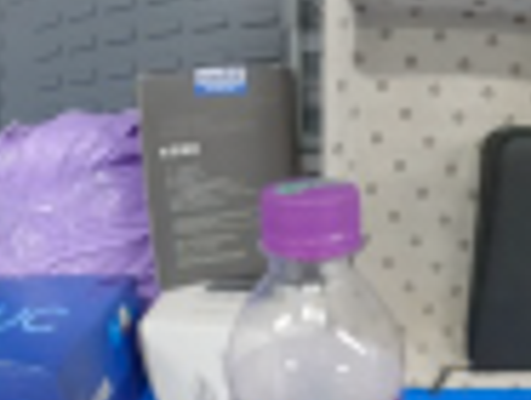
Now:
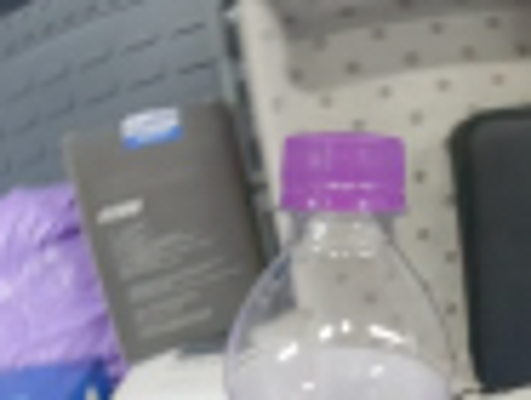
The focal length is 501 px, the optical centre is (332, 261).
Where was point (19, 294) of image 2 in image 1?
[66, 208]
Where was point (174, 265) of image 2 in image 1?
[218, 207]
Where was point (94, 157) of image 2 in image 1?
[163, 98]
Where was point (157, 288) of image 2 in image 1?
[199, 225]
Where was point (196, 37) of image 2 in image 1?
out of view
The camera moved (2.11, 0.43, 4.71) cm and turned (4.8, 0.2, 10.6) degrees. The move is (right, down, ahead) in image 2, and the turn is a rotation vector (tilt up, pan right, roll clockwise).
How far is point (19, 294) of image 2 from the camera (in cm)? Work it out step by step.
Same point in image 1: (66, 208)
Lens distortion: too large to triangulate
Depth ~ 38.6 cm
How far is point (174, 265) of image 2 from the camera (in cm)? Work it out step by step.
Same point in image 1: (218, 207)
Lens distortion: too large to triangulate
Depth ~ 38.6 cm
